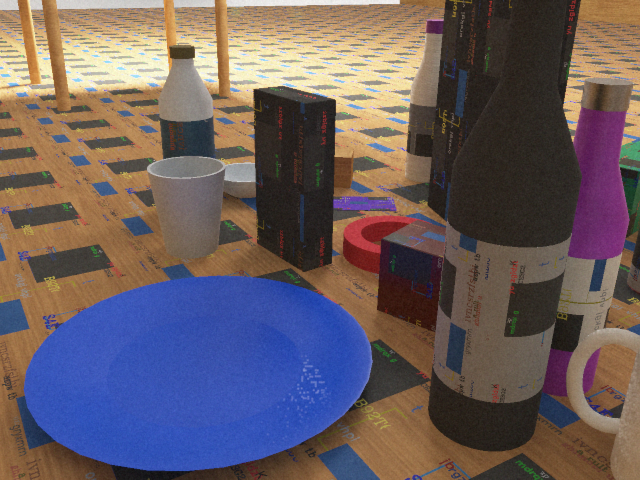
Need depth of the bottle at (424,106) from the camera. Roughly is fine.
=> 0.92 m.
Find the distance between the bottle at (424,106) and the plate at (198,373). Roughly is fine.
=> 0.57 m.
I want the one farther from the camera, the plate at (198,373) or the surface at (200,286).
=> The surface at (200,286).
does the camera sit more than 0.44 m from the cup at (188,203)
(yes/no)
=> Yes.
